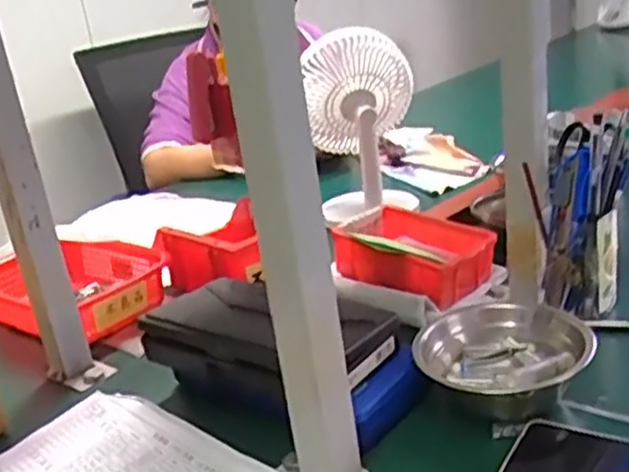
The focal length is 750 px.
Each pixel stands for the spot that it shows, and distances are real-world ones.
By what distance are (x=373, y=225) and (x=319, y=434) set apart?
34.5 centimetres

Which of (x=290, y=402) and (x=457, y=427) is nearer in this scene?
(x=290, y=402)

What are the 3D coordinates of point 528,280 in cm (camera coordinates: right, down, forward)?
(20.0, 4.1, 69.6)

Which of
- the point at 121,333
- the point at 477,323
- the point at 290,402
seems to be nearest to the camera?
the point at 290,402

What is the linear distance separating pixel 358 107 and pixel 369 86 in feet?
0.099

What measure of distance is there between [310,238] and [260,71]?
0.323ft

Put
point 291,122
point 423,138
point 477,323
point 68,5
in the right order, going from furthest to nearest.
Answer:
point 68,5 → point 423,138 → point 477,323 → point 291,122

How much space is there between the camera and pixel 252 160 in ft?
1.373

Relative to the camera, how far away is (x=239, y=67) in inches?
15.67

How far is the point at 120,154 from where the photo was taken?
1.547 meters

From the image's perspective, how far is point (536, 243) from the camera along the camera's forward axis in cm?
66.1

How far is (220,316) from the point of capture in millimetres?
602

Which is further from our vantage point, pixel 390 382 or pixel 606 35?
pixel 606 35

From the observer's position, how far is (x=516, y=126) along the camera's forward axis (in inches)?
23.58

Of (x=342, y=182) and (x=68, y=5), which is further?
(x=68, y=5)

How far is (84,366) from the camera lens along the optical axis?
0.684 metres

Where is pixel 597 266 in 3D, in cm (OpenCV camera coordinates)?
(24.1, 2.6, 63.5)

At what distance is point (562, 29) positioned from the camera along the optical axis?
6.900 ft

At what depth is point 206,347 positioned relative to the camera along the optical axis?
0.570 metres

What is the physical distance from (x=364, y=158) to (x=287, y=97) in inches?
19.88

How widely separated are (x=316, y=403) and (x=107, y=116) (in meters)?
1.184

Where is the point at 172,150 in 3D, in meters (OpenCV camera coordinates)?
(-0.223, -0.135, 1.199)

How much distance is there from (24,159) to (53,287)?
0.114 metres
